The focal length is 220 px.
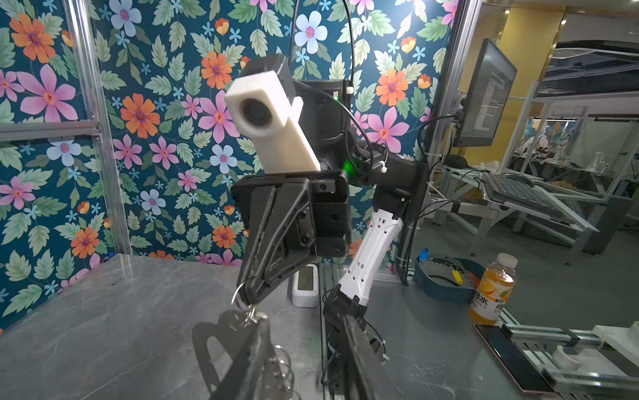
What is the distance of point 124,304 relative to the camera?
1.930 feet

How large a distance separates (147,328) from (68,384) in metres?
0.141

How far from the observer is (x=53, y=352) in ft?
1.520

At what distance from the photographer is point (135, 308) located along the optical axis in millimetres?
580

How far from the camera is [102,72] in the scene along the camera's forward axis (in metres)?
0.648

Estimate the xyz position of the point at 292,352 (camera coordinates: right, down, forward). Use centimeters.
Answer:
(-3.3, 32.6, 51.8)

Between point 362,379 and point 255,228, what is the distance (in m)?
0.108

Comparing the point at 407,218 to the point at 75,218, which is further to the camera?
the point at 75,218

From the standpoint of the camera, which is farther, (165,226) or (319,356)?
(165,226)

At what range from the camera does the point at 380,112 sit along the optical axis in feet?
2.166

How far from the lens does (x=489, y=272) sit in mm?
608

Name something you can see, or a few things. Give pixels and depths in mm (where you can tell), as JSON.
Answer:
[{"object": "grey screen", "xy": [304, 283]}, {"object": "orange drink bottle", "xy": [493, 291], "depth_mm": 599}, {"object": "monitor", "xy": [484, 93], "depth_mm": 533}]

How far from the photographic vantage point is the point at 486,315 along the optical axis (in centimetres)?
62.2

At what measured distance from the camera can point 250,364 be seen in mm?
67

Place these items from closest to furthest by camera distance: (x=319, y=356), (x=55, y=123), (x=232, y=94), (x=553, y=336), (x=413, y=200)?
1. (x=232, y=94)
2. (x=413, y=200)
3. (x=319, y=356)
4. (x=55, y=123)
5. (x=553, y=336)

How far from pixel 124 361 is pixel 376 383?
0.620 metres

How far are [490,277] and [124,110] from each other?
45.28 inches

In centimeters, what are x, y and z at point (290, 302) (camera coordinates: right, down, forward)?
(-4.8, 27.3, 65.2)
